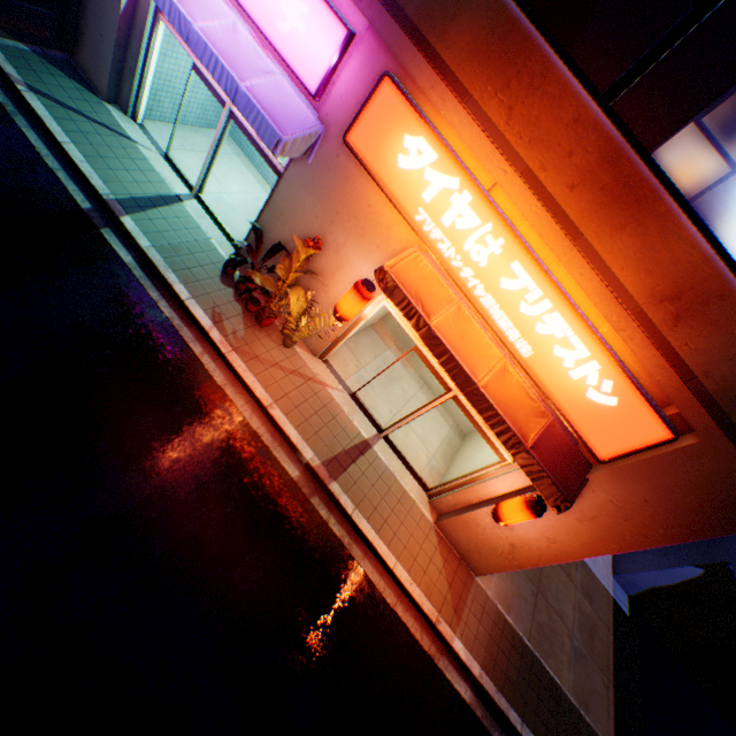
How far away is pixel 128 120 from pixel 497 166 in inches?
363

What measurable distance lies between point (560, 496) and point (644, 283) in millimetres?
3532

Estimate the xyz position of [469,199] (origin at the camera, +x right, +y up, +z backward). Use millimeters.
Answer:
(1589, 2631, -5746)

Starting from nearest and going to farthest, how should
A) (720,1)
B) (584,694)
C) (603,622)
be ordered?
(720,1) → (584,694) → (603,622)

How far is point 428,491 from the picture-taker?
9.02 metres

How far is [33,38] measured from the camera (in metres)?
8.50

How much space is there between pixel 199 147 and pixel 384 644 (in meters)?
12.8

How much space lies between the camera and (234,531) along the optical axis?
6.14 m

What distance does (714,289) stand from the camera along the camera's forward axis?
4.63m

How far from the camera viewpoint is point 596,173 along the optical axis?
4.78 m

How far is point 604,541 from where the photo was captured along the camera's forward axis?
6.70 m

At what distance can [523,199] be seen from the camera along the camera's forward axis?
17.4ft

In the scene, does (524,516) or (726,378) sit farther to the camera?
(524,516)

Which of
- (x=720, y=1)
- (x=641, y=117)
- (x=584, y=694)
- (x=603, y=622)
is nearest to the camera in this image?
(x=720, y=1)

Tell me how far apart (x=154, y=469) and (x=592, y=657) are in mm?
11938

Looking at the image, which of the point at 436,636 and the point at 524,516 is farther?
the point at 436,636

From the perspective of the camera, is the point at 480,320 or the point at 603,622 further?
the point at 603,622

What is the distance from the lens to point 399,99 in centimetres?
571

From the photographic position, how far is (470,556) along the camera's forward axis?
28.0 ft

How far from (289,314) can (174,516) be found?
4.56 m

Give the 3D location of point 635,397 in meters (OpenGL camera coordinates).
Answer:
(4.10, -0.45, -5.64)

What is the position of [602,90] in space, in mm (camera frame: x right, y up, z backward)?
(3135, 3720, -4930)

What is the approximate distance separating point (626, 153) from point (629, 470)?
469 centimetres
